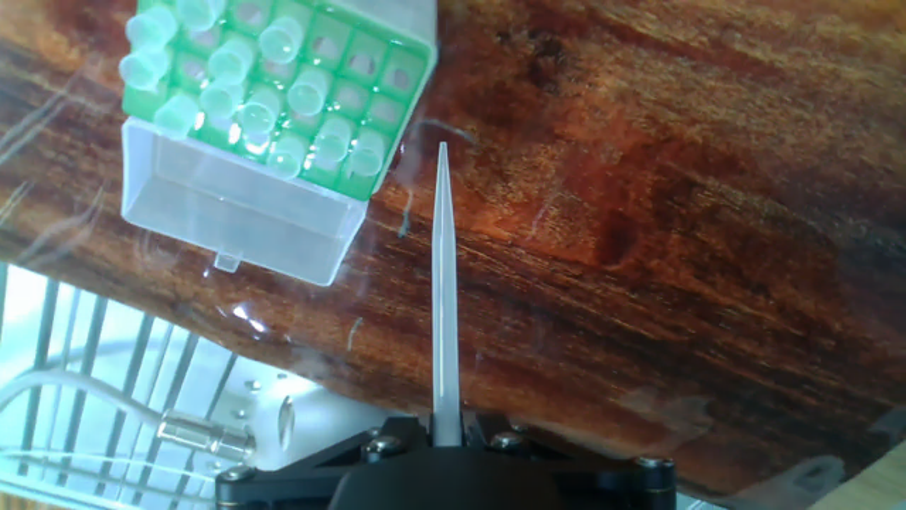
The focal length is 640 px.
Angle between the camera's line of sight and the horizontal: 53°
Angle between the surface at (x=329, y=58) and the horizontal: 9°
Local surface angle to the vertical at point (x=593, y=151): 90°
